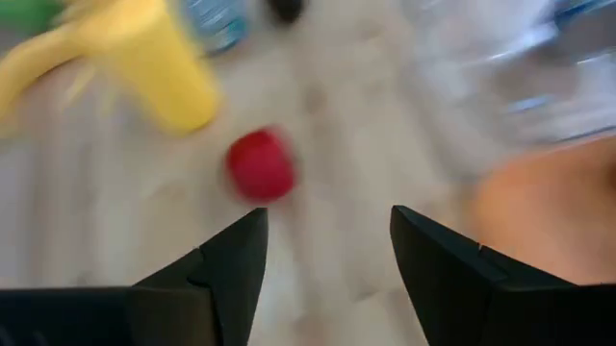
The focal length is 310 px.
Input: Farther one, the surface at 250,28 or the surface at 156,185?
Output: My answer is the surface at 250,28.
Input: How far is the surface at 418,65 from where the picture was taken?
Output: I'd estimate 346mm.
Input: How far into the scene is the surface at 90,46, counting from the camera?
Output: It's 222mm away.
Input: For the log: distance between the surface at 250,28 and the surface at 59,242?
Output: Looks like 309mm.
Input: Quick one: depth of the surface at 59,242?
Output: Looks like 297mm.
